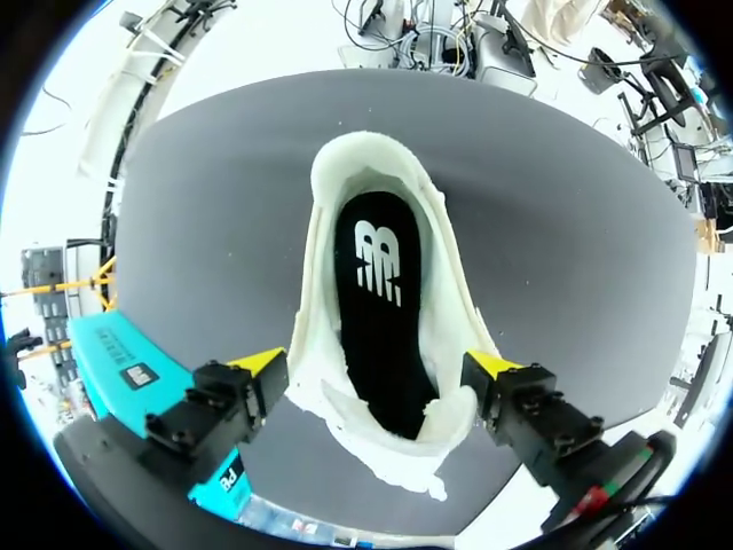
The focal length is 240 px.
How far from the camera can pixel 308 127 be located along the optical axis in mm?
207

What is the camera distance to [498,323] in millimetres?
192

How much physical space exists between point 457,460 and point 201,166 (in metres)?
0.481

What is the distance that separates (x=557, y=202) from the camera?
175mm

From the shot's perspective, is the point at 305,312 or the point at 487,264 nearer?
the point at 305,312

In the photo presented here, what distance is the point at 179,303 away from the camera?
0.821 feet

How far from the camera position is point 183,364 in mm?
260

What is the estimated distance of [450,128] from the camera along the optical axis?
18.7 centimetres

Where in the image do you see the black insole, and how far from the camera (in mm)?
[378,287], 163 mm

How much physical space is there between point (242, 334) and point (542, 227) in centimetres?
32.4

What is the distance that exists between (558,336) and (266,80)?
44.4cm

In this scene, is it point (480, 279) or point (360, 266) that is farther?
point (480, 279)

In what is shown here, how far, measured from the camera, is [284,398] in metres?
0.232

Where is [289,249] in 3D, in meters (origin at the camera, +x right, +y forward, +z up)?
(-0.077, 0.217, 0.020)

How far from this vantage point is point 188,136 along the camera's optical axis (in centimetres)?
23.6

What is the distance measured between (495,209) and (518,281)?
0.220ft

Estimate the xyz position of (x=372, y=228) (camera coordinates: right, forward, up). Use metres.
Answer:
(0.001, 0.158, 0.027)

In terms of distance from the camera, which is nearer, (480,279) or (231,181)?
(480,279)
